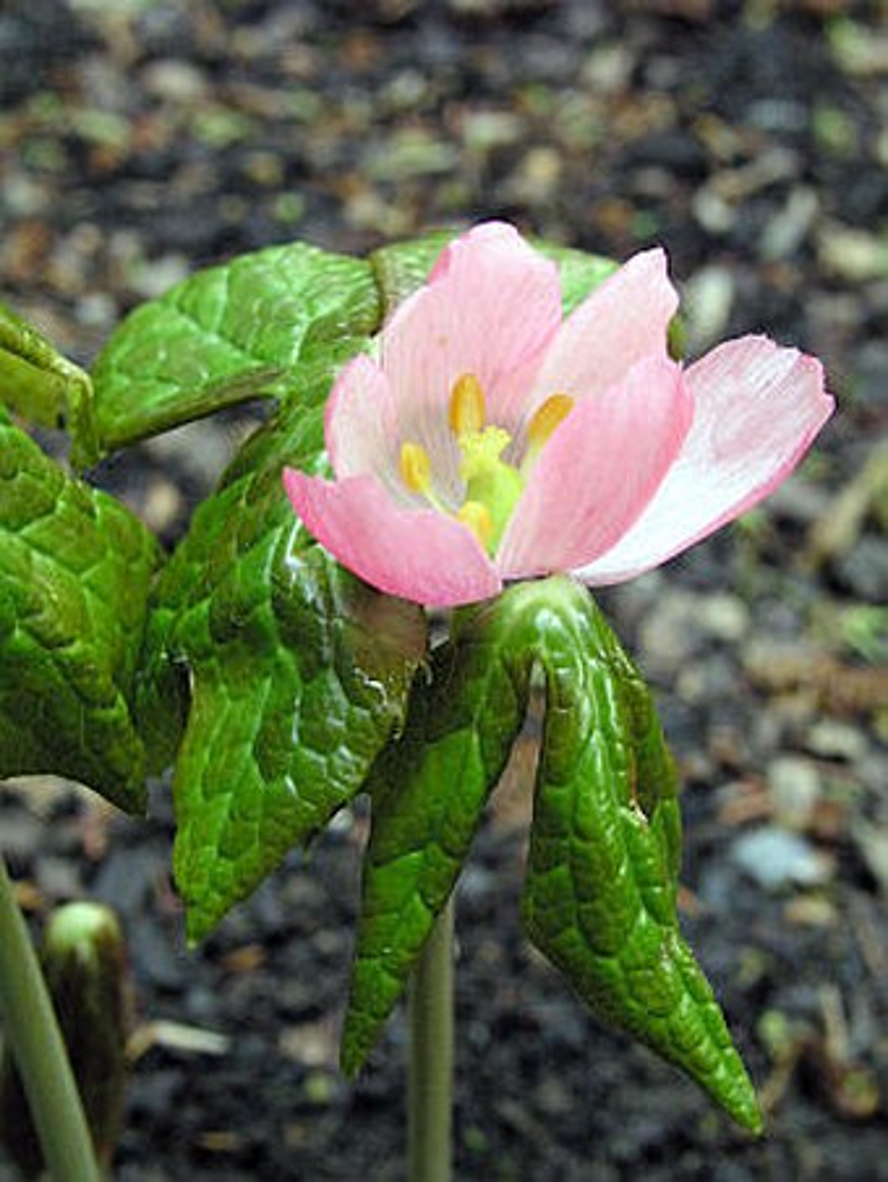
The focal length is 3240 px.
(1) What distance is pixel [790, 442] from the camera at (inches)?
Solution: 14.2 inches.
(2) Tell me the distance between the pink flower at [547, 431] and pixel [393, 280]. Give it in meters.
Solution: It comes to 0.036 meters.
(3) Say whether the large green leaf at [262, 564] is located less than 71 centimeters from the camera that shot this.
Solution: yes
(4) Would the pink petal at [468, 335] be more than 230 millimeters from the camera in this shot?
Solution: yes
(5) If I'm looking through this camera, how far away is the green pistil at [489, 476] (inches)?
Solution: It's roughly 14.6 inches from the lens.
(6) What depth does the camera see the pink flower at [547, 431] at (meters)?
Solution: I'd estimate 0.372 meters.
